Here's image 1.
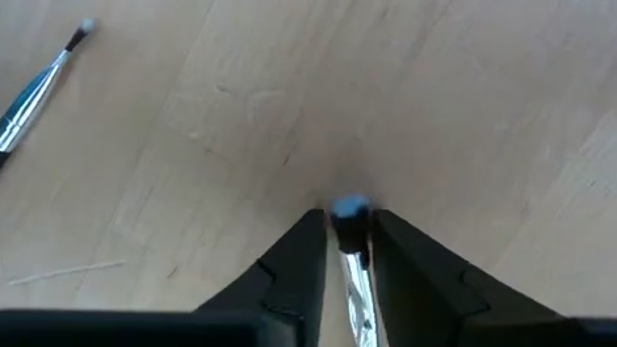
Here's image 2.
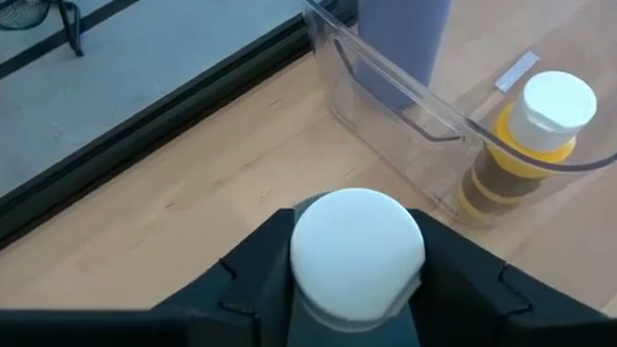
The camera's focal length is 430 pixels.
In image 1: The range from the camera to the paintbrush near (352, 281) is 10.8 cm.
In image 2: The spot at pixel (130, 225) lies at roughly 26.7 cm from the camera.
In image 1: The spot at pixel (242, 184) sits 10.2 cm from the camera.
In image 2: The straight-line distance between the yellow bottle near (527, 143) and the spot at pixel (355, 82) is 8.7 cm.
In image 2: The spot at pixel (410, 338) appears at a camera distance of 10.1 cm.
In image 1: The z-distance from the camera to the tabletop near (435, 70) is 9.2 cm.
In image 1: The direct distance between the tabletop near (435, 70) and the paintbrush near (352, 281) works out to 5.5 cm.
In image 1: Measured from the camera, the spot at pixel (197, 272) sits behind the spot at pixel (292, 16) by 2.0 cm.
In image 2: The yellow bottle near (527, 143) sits 17.7 cm from the camera.
